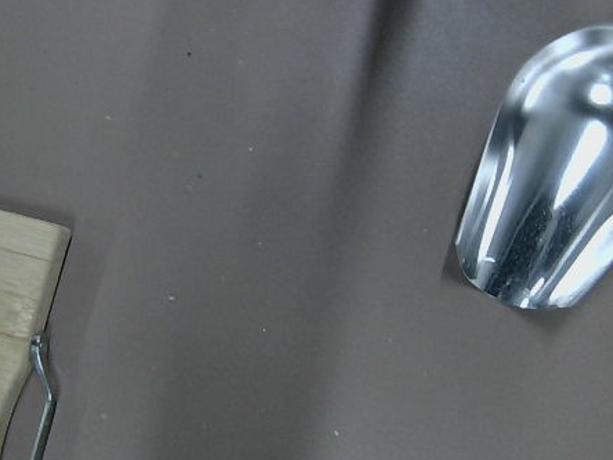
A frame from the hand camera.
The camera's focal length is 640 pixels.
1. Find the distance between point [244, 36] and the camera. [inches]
14.9 inches.
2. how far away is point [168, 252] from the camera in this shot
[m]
0.365 metres.
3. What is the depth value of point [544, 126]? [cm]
34.0 centimetres.
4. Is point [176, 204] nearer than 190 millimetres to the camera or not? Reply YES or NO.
NO.
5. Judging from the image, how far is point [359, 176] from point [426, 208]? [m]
0.042 metres.
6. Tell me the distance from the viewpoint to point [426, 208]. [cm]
36.1 centimetres.
